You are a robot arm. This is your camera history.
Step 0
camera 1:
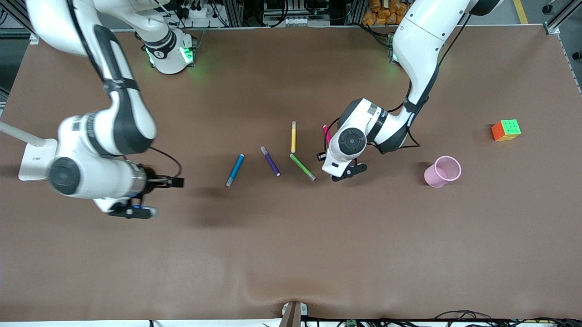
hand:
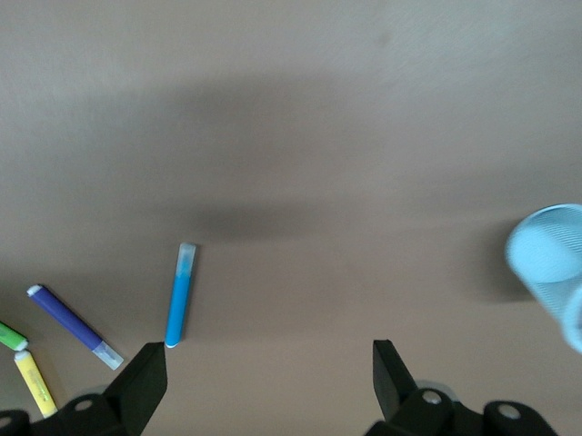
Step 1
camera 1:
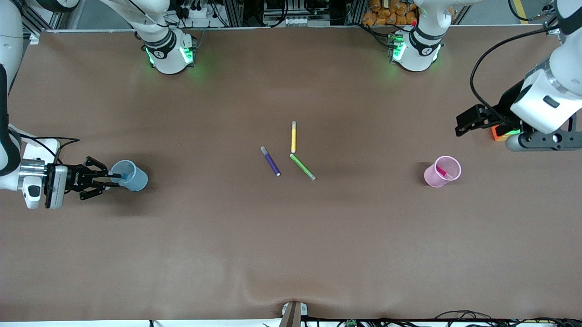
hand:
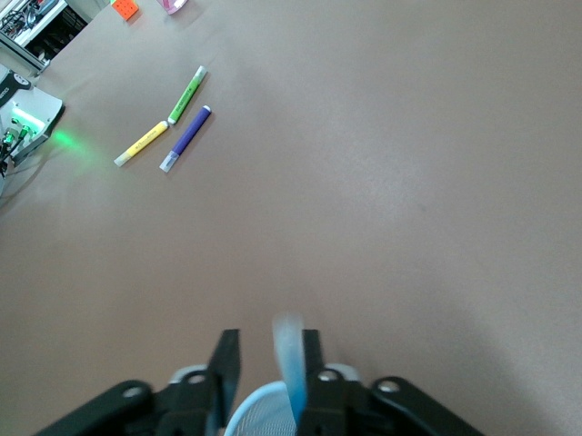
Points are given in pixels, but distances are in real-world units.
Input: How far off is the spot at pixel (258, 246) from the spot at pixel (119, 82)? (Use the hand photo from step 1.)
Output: ~77.7 centimeters.
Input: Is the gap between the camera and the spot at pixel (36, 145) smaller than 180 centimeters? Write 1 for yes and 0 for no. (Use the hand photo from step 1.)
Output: 1
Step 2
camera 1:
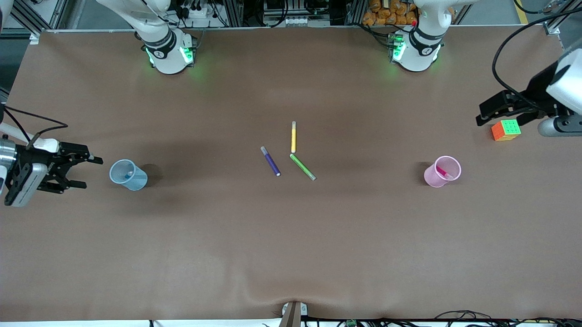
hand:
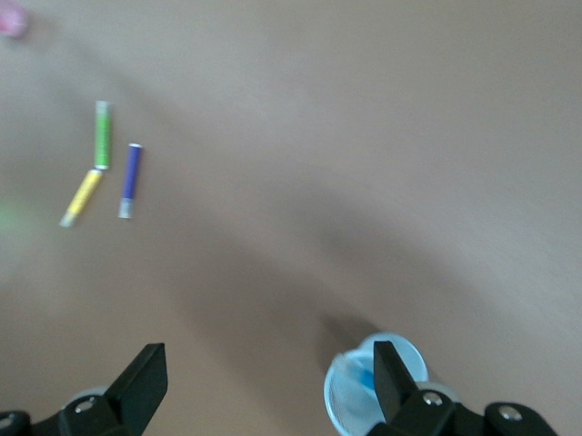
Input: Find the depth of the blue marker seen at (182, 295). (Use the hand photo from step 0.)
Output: ~37.3 centimeters.
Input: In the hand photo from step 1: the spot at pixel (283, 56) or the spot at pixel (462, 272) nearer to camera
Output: The spot at pixel (462, 272).
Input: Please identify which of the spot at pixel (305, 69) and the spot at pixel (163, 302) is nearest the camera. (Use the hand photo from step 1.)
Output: The spot at pixel (163, 302).
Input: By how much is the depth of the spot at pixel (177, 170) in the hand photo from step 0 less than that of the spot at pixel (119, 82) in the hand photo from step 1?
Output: 60.0 centimeters.
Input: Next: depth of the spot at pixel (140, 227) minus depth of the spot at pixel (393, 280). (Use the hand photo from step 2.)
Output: ~18.8 centimeters.
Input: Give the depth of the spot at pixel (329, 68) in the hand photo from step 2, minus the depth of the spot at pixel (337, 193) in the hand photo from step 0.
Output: 15.8 centimeters.
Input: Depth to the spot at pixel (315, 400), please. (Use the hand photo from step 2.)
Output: ~44.6 centimeters.
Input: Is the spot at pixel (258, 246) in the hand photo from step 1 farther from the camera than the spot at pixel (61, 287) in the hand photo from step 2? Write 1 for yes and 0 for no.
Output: 0
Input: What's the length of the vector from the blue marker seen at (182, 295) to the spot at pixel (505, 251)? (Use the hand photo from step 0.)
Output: ~32.8 centimeters.
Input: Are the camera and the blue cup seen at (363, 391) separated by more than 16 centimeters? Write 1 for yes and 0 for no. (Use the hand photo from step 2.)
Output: 1
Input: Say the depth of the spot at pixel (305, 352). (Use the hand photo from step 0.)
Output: ~40.2 centimeters.
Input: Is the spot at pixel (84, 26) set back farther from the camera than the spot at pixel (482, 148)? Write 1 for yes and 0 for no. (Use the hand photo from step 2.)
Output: 1
